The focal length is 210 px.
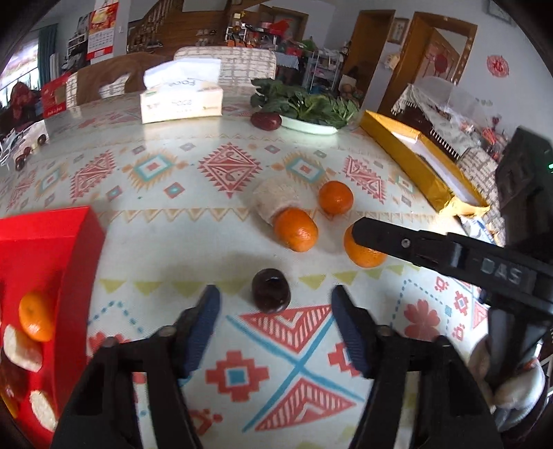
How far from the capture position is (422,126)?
1.19 m

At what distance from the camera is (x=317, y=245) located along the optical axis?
182 mm

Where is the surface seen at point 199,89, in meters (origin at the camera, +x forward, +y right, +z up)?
(0.271, -0.124, 0.233)

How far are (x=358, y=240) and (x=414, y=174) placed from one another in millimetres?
288

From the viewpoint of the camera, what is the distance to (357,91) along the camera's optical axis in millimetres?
2631

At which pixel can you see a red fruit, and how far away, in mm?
[265,121], 293 mm

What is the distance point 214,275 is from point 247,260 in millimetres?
28

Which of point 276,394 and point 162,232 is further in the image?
point 162,232

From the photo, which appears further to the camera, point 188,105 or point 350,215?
point 188,105

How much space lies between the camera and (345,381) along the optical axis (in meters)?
0.11

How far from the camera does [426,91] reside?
1.08 m

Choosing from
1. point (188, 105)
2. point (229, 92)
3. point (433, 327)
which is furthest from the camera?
point (229, 92)

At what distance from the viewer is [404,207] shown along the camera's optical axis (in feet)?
0.84

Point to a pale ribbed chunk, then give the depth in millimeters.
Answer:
(277, 199), 164 millimeters

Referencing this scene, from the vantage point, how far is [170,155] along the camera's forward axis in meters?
0.23

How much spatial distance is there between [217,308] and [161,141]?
9.98 inches

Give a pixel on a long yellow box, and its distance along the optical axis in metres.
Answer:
(408,155), 0.315 metres

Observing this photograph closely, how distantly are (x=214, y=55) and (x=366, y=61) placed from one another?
3156 millimetres

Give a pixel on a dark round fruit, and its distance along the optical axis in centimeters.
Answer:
[270,288], 12.1 centimeters

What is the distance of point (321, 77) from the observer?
118.21 inches

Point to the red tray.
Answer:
(52, 242)

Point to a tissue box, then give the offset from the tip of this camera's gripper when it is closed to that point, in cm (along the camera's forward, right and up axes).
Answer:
(181, 100), offset (13.7, -15.0, 24.6)

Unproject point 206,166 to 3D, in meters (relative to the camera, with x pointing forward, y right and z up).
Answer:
(0.224, -0.079, 0.075)
